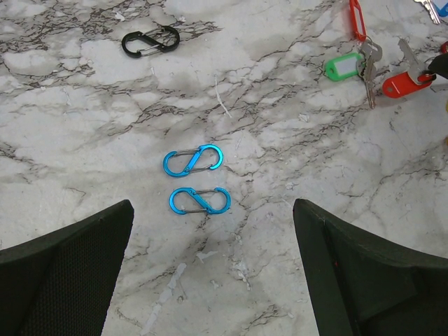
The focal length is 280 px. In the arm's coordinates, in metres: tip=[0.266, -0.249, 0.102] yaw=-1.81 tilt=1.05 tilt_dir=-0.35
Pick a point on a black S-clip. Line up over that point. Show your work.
Black S-clip: at (149, 42)
Where the gripper would land: (198, 210)
Offset right in the image: about -0.044 m
Offset up in the image: about 0.147 m
Image right, in the arm's axes = (cos(yaw), sin(yaw)) = (cos(-1.81), sin(-1.81)) = (-0.237, -0.972)
Image up, in the arm's axes = (-sin(yaw), cos(yaw)) = (0.972, -0.237)
Move = offset right * image right + offset up * image up = -0.044 * (-0.237, -0.972) + 0.147 * (0.972, -0.237) = (0.153, 0.008) m
Goal = tip + move = (0.266, -0.249) + (0.153, 0.008) = (0.419, -0.241) m
Distance to move = sqrt(0.153^2 + 0.008^2) = 0.153 m
Already lined up (within 0.02 m)? 0.153 >= 0.02, so no
